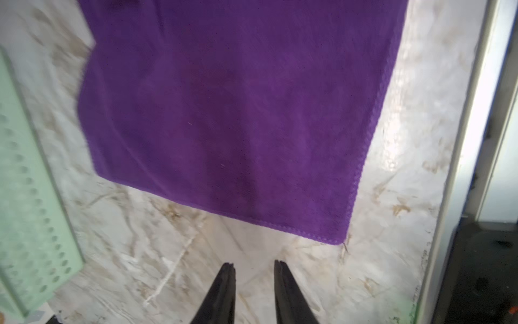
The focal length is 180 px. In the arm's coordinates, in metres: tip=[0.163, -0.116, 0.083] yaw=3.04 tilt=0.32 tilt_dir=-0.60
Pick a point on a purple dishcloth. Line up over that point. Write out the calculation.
Purple dishcloth: at (232, 95)
Going straight down, the gripper lands at: (279, 200)
Offset right in the image ≈ -0.037 m
Offset up in the image ≈ 0.084 m
Image right, in the arm's axes = (cos(yaw), sin(yaw)) = (cos(3.04), sin(3.04)) = (-0.995, 0.101)
Image up, in the arm's axes = (-sin(yaw), cos(yaw)) = (-0.101, -0.995)
Move = offset right × image right + offset up × image up = -0.037 × (-0.995, 0.101) + 0.084 × (-0.101, -0.995) = (0.028, -0.087) m
Target = tip + move = (0.163, -0.116) + (0.028, -0.087) = (0.191, -0.203) m
Length of the move = √(0.028² + (-0.087)²) = 0.091 m
Already lined up (within 0.02 m)? 0.091 ≥ 0.02, so no
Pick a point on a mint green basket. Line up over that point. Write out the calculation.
Mint green basket: at (45, 262)
Going straight down, the gripper lands at: (279, 200)
Offset right in the image ≈ -0.317 m
Offset up in the image ≈ -0.117 m
Image right, in the arm's axes = (cos(yaw), sin(yaw)) = (cos(3.04), sin(3.04)) = (-0.995, 0.101)
Image up, in the arm's axes = (-sin(yaw), cos(yaw)) = (-0.101, -0.995)
Move = offset right × image right + offset up × image up = -0.317 × (-0.995, 0.101) + (-0.117) × (-0.101, -0.995) = (0.327, 0.084) m
Target = tip + move = (0.163, -0.116) + (0.327, 0.084) = (0.490, -0.032) m
Length of the move = √(0.327² + 0.084²) = 0.338 m
Already lined up (within 0.02 m)? 0.338 ≥ 0.02, so no
